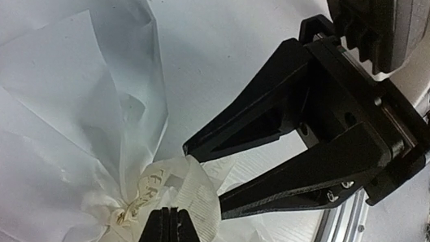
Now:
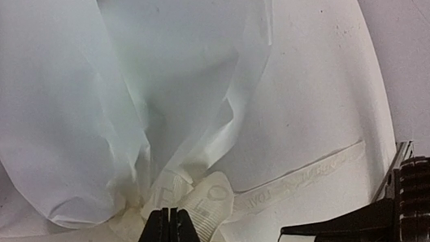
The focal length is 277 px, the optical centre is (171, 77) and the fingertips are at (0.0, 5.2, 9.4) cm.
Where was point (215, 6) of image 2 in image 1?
[68, 38]
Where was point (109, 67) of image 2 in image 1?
[28, 123]
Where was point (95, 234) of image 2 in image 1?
[110, 241]
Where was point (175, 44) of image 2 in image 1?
[62, 79]
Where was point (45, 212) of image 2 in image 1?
out of view
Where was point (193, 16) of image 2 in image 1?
[59, 54]
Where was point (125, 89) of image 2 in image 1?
[54, 132]
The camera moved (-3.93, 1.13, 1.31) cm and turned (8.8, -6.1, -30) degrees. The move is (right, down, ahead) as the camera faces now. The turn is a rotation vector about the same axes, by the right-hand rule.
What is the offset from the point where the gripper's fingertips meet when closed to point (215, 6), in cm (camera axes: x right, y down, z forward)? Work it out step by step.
In image 1: (68, 38)
Lens distortion: small
With the camera's turn undone = (68, 38) rotated by (-8.8, 6.1, 30) degrees = (122, 43)
Parallax in x = 122 - 215 = -93 px
Pixels from centre = 122 - 171 = -49 px
Depth = (focal length * move right - pixels from centre * move ahead) / parallax = (277 * (-3.93) - (-49) * 1.31) / (-93) = (-1088.61 - (-64.19)) / (-93) = -1024.42 / (-93) = 11.0 cm
Right of the camera = (x - centre x) * depth / focal length = (215 - 171) * 11.0 / 277 = 1.7 cm
Down from the camera = (y - centre y) * depth / focal length = (6 - 77) * 11.0 / 277 = -2.8 cm
From the fingertips = (right, down, depth) - fingertips = (1.7, -2.8, 11.0) - (0.0, 5.2, 9.4) = (1.7, -8.0, 1.6) cm
Between the fingers? no
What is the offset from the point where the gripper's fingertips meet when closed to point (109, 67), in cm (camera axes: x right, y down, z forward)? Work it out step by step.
In image 1: (28, 123)
Lens distortion: too large to triangulate
Depth ~ 12.0 cm
Right of the camera = (x - centre x) * depth / focal length = (109 - 171) * 12.0 / 277 = -2.7 cm
Down from the camera = (y - centre y) * depth / focal length = (67 - 77) * 12.0 / 277 = -0.4 cm
From the fingertips = (right, down, depth) - fingertips = (-2.7, -0.4, 12.0) - (0.0, 5.2, 9.4) = (-2.7, -5.6, 2.6) cm
Between the fingers? no
